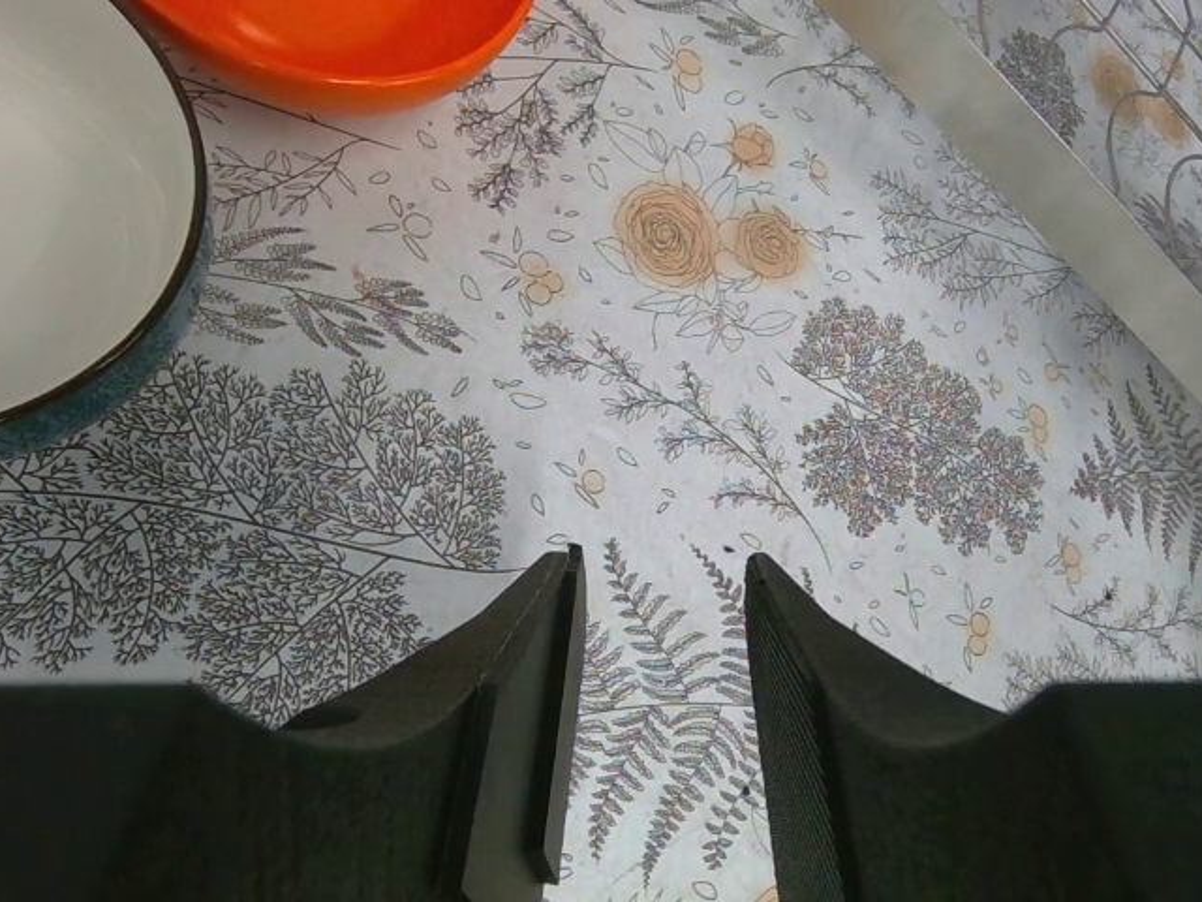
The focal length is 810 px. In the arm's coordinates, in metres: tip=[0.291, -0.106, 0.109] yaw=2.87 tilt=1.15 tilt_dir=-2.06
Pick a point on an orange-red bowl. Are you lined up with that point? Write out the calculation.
Orange-red bowl: at (370, 47)
Spot straight below the gripper: (516, 591)
Gap right in the image ≈ -0.055 m
Gap up in the image ≈ 0.151 m
Image right, in the arm's axes = (cos(yaw), sin(yaw)) = (cos(2.87), sin(2.87)) = (-0.963, 0.268)
Image up, in the arm's axes = (-sin(yaw), cos(yaw)) = (-0.268, -0.963)
Move = gap right × image right + gap up × image up = -0.055 × (-0.963, 0.268) + 0.151 × (-0.268, -0.963) = (0.012, -0.160) m
Target = tip + move = (0.291, -0.106) + (0.012, -0.160) = (0.303, -0.266) m
Distance to move = √(0.012² + (-0.160)²) = 0.160 m
Lined up (within 0.02 m)? 0.160 ≥ 0.02, so no
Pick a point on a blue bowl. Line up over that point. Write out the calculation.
Blue bowl: at (38, 177)
Spot straight below the gripper: (516, 591)
Gap right in the image ≈ -0.130 m
Gap up in the image ≈ 0.100 m
Image right, in the arm's axes = (cos(yaw), sin(yaw)) = (cos(2.87), sin(2.87)) = (-0.963, 0.268)
Image up, in the arm's axes = (-sin(yaw), cos(yaw)) = (-0.268, -0.963)
Move = gap right × image right + gap up × image up = -0.130 × (-0.963, 0.268) + 0.100 × (-0.268, -0.963) = (0.098, -0.131) m
Target = tip + move = (0.291, -0.106) + (0.098, -0.131) = (0.389, -0.237) m
Distance to move = √(0.098² + (-0.131)²) = 0.164 m
Lined up before the move (within 0.02 m)? 0.164 ≥ 0.02, so no
